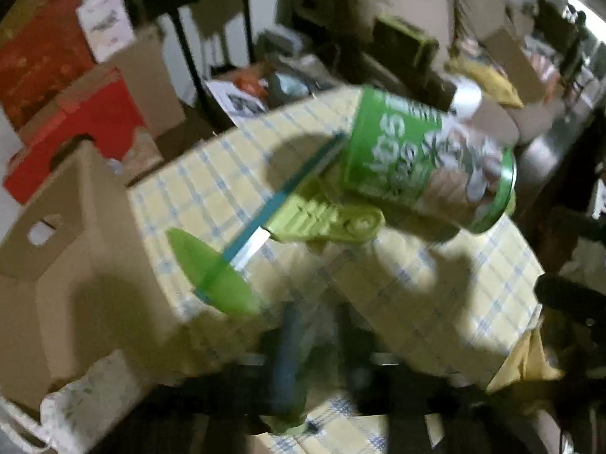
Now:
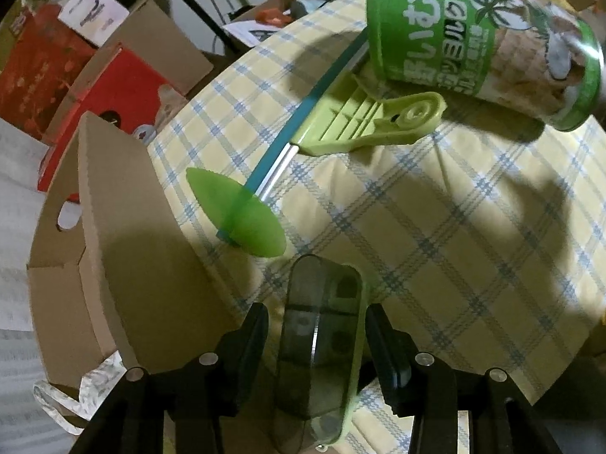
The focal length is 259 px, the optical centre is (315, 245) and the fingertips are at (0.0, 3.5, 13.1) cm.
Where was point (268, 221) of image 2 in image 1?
[239, 287]
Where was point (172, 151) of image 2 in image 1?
[153, 204]
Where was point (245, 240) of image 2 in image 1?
[217, 299]
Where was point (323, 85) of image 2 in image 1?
[294, 182]
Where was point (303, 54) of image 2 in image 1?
[280, 147]
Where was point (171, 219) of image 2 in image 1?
[148, 268]
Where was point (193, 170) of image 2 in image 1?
[175, 230]
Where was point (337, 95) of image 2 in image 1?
[303, 194]
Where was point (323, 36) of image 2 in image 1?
[299, 133]
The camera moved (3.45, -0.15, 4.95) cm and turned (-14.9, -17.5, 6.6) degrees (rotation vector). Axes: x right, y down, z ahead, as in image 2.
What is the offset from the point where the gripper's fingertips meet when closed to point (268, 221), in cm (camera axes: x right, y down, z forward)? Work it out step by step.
Match in image 1: (239, 287)
Lens distortion: small
Without the rotation = (239, 287) rotated by (14.9, 17.5, -6.6) degrees = (322, 222)
Disparity in x = 322 - 268 = 54 px
Pixels from centre = 322 - 315 = 7 px
Depth = (focal length * move right - pixels from centre * move ahead) / disparity = (259 * 3.45 - 7 * 4.95) / 54 = (893.55 - 34.65) / 54 = 858.9 / 54 = 15.9 cm
Right of the camera = (x - centre x) * depth / focal length = (268 - 315) * 15.9 / 259 = -2.9 cm
Down from the camera = (y - centre y) * depth / focal length = (221 - 245) * 15.9 / 259 = -1.5 cm
Offset = (right, down, depth) - fingertips = (-2.9, -1.5, 15.9) - (0.0, 3.5, 13.1) = (-2.9, -5.0, 2.8) cm
If I closed now, would that point be between the fingertips? no
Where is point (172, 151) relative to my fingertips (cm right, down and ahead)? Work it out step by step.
Match in image 1: (153, 204)
Lens distortion: large, but it has little effect on this depth
Without the rotation = (153, 204) rotated by (14.9, 17.5, -6.6) degrees = (235, 155)
Disparity in x = 235 - 172 = 63 px
Pixels from centre = 235 - 315 = -80 px
Depth = (focal length * move right - pixels from centre * move ahead) / disparity = (259 * 3.45 - (-80) * 4.95) / 63 = (893.55 - (-396)) / 63 = 1289.55 / 63 = 20.5 cm
Right of the camera: about -13.5 cm
Down from the camera: about -8.8 cm
Offset = (right, down, depth) - fingertips = (-13.5, -8.8, 20.5) - (0.0, 3.5, 13.1) = (-13.5, -12.3, 7.4) cm
If I closed now, would that point be between the fingertips? no
